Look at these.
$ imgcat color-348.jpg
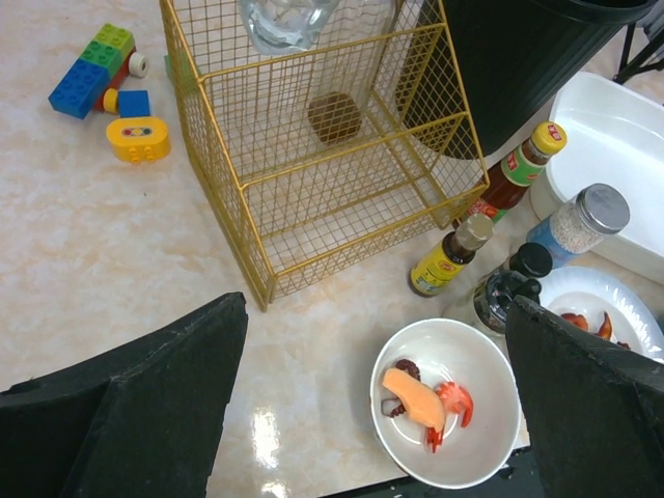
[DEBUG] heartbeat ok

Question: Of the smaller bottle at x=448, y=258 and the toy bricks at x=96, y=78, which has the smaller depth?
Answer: smaller bottle

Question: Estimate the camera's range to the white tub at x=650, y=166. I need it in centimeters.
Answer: 69.9

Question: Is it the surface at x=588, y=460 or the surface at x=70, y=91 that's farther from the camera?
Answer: surface at x=70, y=91

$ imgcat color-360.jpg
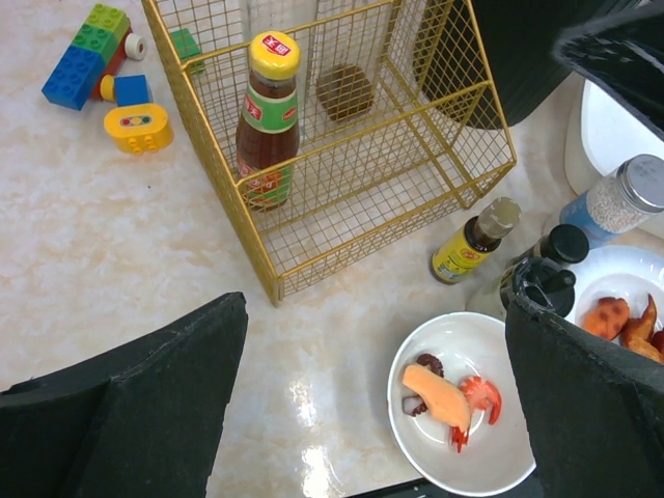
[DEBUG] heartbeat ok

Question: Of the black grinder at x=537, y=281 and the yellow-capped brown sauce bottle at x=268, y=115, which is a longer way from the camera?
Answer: black grinder

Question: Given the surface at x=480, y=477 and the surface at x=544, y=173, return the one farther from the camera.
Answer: surface at x=544, y=173

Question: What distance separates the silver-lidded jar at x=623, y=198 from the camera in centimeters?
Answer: 40.0

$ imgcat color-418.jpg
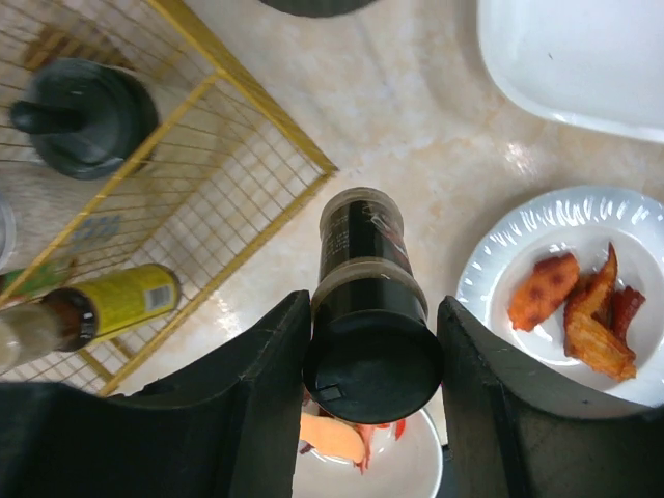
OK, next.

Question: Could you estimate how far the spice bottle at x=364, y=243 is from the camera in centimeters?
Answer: 16.1

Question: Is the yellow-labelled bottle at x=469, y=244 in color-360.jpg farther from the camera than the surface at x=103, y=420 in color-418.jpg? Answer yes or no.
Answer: yes

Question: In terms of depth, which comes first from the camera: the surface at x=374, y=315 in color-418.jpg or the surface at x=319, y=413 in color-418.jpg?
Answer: surface at x=374, y=315 in color-418.jpg

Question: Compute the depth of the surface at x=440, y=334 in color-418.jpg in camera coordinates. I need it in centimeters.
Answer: 13.8

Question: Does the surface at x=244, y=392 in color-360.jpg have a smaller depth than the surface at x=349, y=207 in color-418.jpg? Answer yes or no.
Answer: no

